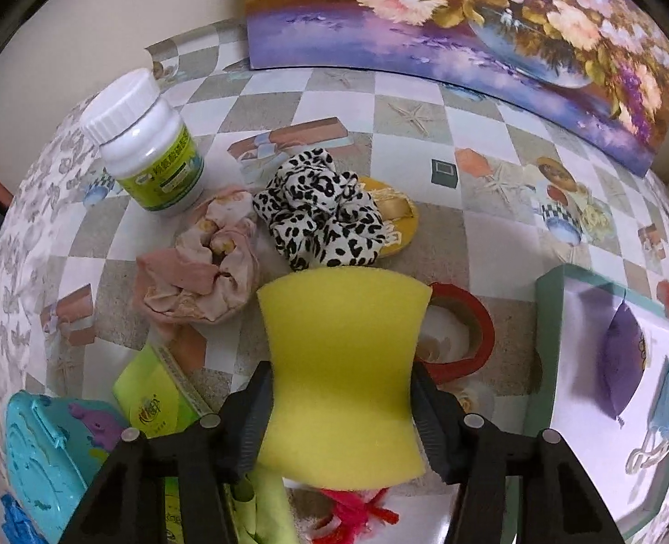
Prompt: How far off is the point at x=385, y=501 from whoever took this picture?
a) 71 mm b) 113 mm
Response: b) 113 mm

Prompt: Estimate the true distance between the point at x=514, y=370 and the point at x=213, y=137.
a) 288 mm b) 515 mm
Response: a) 288 mm

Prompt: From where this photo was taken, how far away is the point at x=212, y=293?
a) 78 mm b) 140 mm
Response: b) 140 mm

